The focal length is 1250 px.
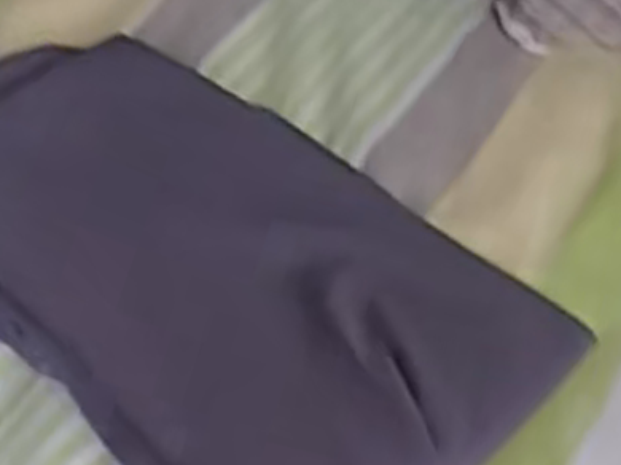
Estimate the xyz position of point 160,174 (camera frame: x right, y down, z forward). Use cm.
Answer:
(-6.5, -2.5, 54.5)

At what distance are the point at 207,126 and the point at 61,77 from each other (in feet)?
0.250

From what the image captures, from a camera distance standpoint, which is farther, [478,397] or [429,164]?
[429,164]

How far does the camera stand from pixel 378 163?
581mm

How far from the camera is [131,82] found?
0.585 meters

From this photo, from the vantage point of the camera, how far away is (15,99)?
0.576m

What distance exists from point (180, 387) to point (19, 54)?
22.1cm

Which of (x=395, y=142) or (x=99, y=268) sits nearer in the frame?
(x=99, y=268)

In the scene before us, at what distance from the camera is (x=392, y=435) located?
44.9 centimetres

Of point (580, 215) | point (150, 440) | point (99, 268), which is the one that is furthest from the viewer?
point (580, 215)

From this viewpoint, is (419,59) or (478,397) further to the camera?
(419,59)

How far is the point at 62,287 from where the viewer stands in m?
0.492

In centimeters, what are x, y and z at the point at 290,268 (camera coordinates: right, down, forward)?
(-0.8, 1.5, 50.9)

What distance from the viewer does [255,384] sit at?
466 millimetres

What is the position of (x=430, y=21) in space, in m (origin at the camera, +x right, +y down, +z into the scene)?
(0.063, -0.110, 0.658)

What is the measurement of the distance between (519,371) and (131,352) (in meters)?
0.151

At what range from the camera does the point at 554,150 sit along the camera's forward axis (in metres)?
0.581

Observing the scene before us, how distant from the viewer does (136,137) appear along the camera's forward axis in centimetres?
55.9

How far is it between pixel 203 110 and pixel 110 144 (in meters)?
0.047

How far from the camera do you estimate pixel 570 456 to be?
46.7 centimetres

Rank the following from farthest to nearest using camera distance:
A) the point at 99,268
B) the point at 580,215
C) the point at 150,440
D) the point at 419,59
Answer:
the point at 419,59
the point at 580,215
the point at 99,268
the point at 150,440

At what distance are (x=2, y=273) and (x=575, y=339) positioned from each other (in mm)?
231

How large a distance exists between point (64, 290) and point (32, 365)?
0.105ft
